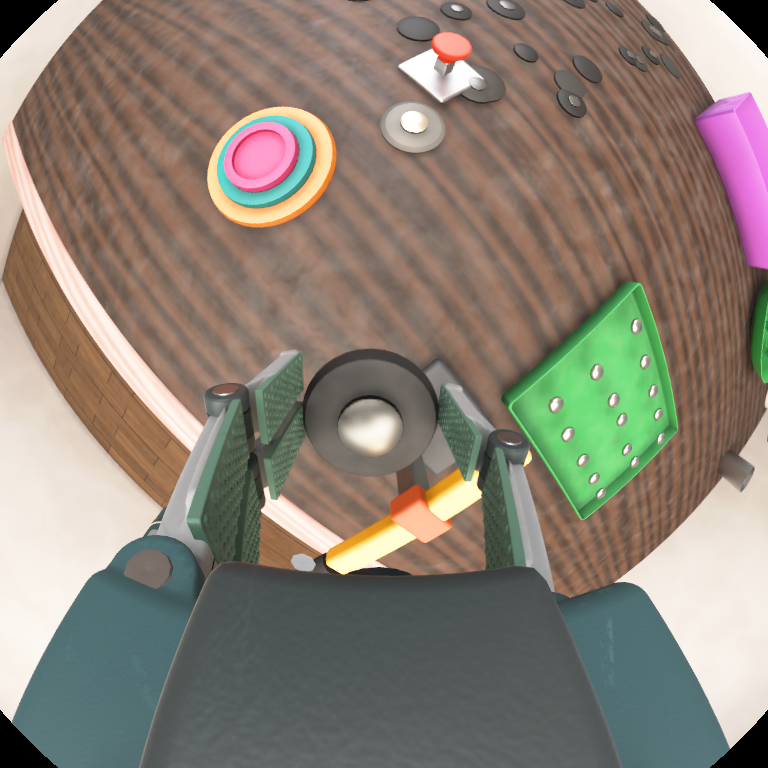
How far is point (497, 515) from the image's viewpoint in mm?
92

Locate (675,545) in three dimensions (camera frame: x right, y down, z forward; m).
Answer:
(1.905, 1.055, 1.115)

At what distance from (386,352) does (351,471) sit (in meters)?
0.084

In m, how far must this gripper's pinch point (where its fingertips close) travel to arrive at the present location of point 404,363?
0.035

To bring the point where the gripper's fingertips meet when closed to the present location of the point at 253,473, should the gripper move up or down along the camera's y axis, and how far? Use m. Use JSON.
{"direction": "down", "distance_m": 0.023}

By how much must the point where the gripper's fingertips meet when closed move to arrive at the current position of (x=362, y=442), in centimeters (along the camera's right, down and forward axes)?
(-0.5, 1.8, 0.4)

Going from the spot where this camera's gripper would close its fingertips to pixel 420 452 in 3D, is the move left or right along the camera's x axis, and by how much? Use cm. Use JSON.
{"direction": "right", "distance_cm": 3.2}

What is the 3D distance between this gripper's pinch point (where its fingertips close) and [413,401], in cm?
2.7

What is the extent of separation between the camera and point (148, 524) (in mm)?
1307

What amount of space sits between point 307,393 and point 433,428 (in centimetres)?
8.2

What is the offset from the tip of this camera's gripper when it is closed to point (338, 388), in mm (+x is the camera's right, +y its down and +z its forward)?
(-19, -14, 2)

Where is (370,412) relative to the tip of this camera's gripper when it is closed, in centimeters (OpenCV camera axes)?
(0.0, -0.1, -0.1)

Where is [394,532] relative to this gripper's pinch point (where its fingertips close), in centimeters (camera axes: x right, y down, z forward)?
(1.8, 13.8, 11.6)

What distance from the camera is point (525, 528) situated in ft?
0.249

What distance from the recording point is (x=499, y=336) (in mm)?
393

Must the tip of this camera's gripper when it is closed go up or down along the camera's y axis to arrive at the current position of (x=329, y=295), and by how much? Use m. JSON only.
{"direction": "up", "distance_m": 0.129}

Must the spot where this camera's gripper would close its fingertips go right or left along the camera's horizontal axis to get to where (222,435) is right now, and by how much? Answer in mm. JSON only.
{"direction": "left", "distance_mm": 42}

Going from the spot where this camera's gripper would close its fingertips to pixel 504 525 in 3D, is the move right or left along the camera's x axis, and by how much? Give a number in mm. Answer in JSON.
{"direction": "right", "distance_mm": 44}

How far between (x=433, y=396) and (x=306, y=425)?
82 mm

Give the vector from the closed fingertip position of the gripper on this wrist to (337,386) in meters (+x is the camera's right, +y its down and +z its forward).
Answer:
(-0.020, -0.015, 0.002)
